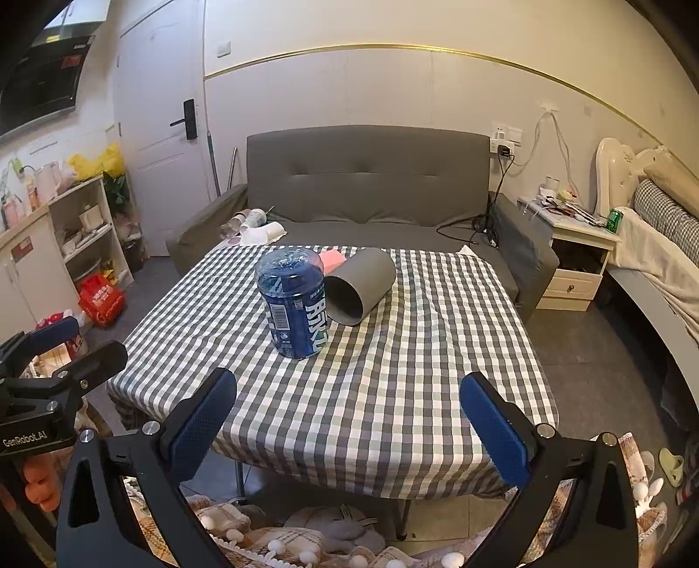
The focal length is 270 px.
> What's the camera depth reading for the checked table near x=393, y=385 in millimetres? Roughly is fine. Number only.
264
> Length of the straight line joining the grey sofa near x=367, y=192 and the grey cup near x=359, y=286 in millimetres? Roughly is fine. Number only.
941
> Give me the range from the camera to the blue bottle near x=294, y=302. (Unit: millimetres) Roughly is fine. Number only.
252
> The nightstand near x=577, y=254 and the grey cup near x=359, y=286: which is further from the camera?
nightstand
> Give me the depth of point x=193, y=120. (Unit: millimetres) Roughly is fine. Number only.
1108
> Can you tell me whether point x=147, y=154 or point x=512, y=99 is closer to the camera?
point x=512, y=99
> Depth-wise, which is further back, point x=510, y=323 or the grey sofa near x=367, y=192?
grey sofa near x=367, y=192
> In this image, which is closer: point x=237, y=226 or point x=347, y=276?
point x=347, y=276
